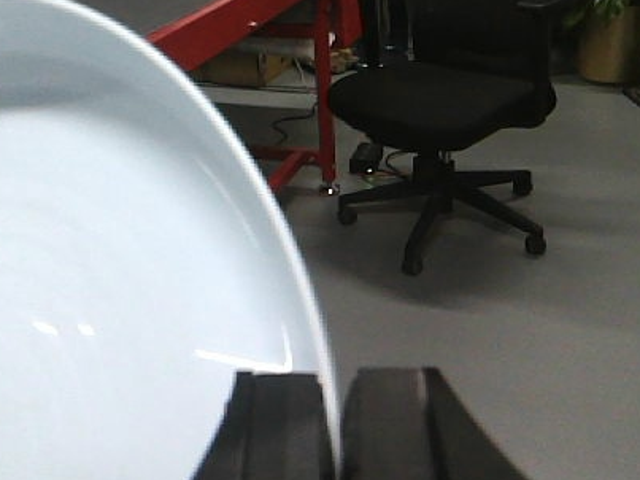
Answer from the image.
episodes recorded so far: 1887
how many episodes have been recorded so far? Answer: 1887 episodes have been recorded so far.
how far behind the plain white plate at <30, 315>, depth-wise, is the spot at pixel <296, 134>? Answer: 2.79 m
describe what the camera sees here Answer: A large, glossy white round dish fills the left side of the view, with dark gripper fingers at its lower edge. Behind it are a black office chair on casters and a red metal-framed table on a grey floor. Some cables and a small black box sit on the floor near the chair.
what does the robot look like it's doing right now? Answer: Gripping or handling a dish
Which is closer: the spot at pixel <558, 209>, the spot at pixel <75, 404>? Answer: the spot at pixel <75, 404>
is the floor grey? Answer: Yes, it's grey
